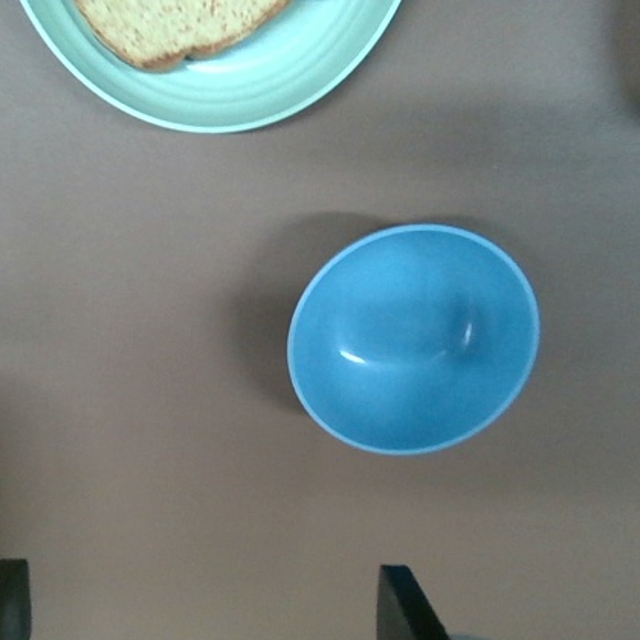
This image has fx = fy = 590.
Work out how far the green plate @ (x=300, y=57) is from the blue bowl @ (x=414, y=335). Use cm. 17.2 centimeters
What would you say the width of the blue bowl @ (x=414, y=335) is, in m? 0.135 meters
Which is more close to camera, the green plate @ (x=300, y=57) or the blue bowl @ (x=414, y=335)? the green plate
